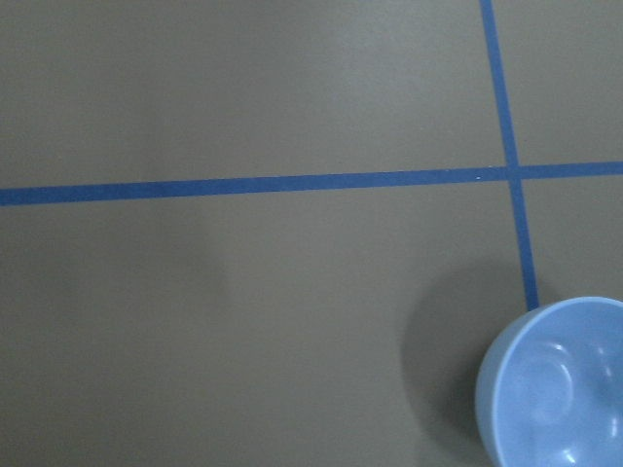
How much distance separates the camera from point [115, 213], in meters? About 0.280 m from the camera.
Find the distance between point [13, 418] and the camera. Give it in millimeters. That's 261 mm.
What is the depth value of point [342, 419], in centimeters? Maybe 29.0 cm.
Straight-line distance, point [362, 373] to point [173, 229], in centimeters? Straight line: 15.3 cm.
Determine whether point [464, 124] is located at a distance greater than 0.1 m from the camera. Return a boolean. true
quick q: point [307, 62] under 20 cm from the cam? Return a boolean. false
